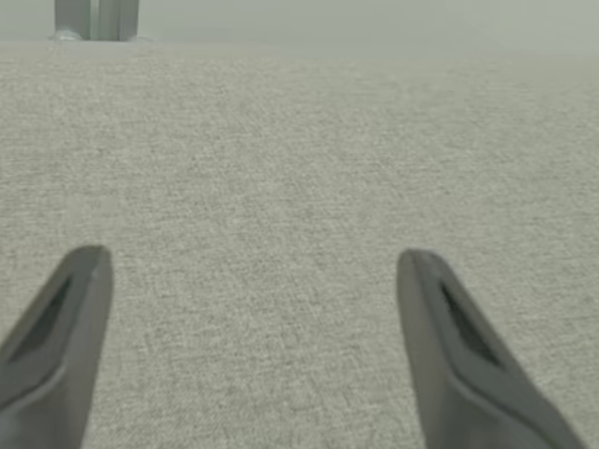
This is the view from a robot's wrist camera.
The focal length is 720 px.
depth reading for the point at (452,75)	0.411 m
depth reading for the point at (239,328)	0.205 m
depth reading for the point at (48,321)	0.088 m
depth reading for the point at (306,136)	0.306 m
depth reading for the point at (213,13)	0.701 m
